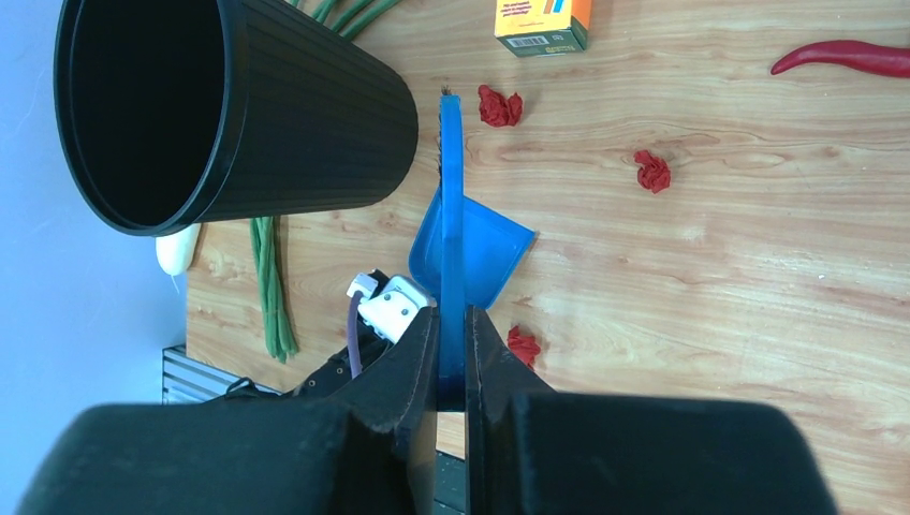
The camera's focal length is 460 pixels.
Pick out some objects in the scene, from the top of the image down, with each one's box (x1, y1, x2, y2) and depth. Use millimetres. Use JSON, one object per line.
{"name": "black trash bin", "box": [55, 0, 417, 236], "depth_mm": 477}
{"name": "orange box", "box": [495, 0, 592, 57], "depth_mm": 407}
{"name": "red chili pepper", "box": [770, 40, 910, 78], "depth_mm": 341}
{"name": "crumpled red paper", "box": [478, 85, 524, 128], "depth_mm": 480}
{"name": "crumpled red paper", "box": [634, 150, 671, 194], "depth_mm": 413}
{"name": "blue dustpan", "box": [409, 191, 534, 309], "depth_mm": 505}
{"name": "white radish", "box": [156, 224, 200, 276], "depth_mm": 727}

